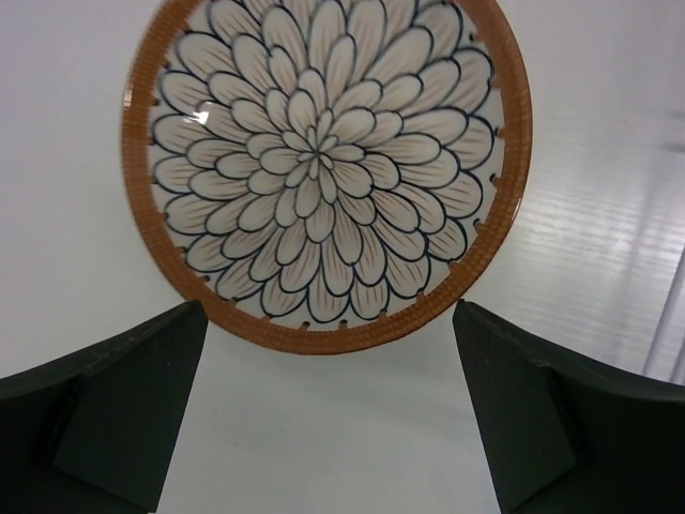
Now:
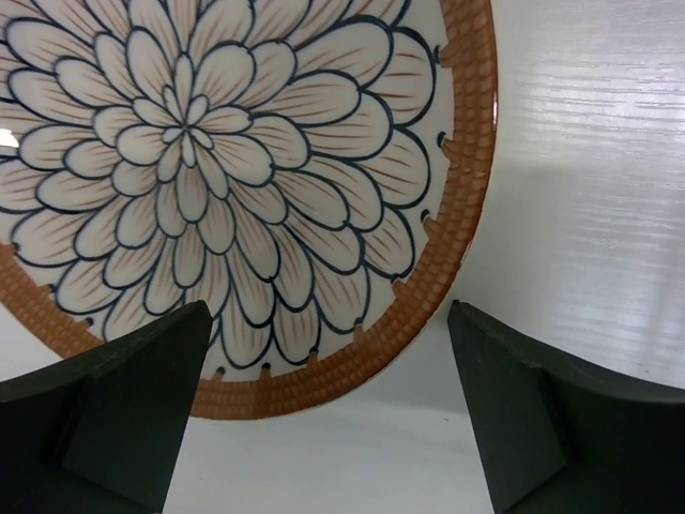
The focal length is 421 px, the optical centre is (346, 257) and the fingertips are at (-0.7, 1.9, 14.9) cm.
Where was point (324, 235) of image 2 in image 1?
[399, 236]
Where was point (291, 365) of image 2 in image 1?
[364, 320]
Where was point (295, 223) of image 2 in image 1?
[380, 226]
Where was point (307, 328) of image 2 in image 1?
[378, 297]
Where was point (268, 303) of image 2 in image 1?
[347, 280]
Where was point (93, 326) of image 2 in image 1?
[209, 281]
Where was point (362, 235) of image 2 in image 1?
[427, 236]
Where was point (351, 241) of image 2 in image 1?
[419, 240]
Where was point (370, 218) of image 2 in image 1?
[435, 226]
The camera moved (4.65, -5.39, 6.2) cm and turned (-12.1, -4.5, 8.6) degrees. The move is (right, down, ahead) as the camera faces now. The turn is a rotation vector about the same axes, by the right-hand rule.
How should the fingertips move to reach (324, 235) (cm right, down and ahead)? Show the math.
In image 1: (399, 236)
Lens distortion: small
Corrected for the turn = (399, 236) rotated by (12.1, 4.5, -8.6) degrees = (425, 133)
Parallax in y = 133 - 235 = -102 px
Pixels from centre = 133 - 257 = -124 px
Depth = (focal length × move down - pixels from centre × move ahead) / parallax = (421 × (-5.39) - (-124) × 6.2) / (-102) = (-2269.19 - (-768.8)) / (-102) = -1500.39 / (-102) = 14.7 cm
Right of the camera = (x - centre x) × depth / focal length = (324 - 346) × 14.7 / 421 = -0.8 cm
Down from the camera = (y - centre y) × depth / focal length = (235 - 257) × 14.7 / 421 = -0.8 cm
From the fingertips = (right, down, depth) - fingertips = (-0.8, -0.8, 14.7) - (-0.7, 1.9, 14.9) = (-0.1, -2.7, -0.2) cm
If I closed now, would that point be between the fingertips? no
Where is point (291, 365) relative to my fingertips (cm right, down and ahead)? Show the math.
In image 1: (364, 320)
Lens distortion: small
Corrected for the turn = (364, 320) rotated by (12.1, 4.5, -8.6) degrees = (400, 225)
Parallax in y = 225 - 365 = -140 px
Pixels from centre = 225 - 257 = -32 px
Depth = (focal length × move down - pixels from centre × move ahead) / parallax = (421 × (-5.39) - (-32) × 6.2) / (-140) = (-2269.19 - (-198.4)) / (-140) = -2070.79 / (-140) = 14.8 cm
Right of the camera = (x - centre x) × depth / focal length = (291 - 346) × 14.8 / 421 = -1.9 cm
Down from the camera = (y - centre y) × depth / focal length = (365 - 257) × 14.8 / 421 = 3.8 cm
From the fingertips = (right, down, depth) - fingertips = (-1.9, 3.8, 14.8) - (-0.7, 1.9, 14.9) = (-1.2, 1.9, -0.1) cm
If I closed now, would that point be between the fingertips? maybe
